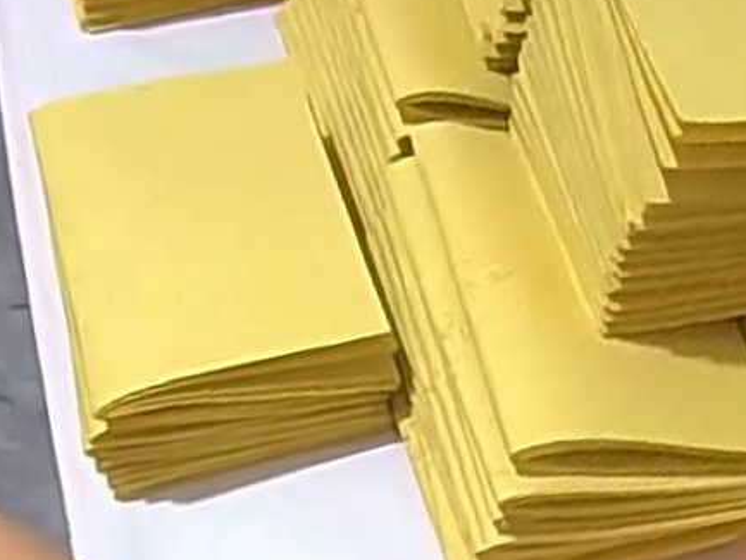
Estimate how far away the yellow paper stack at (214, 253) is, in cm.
52.3
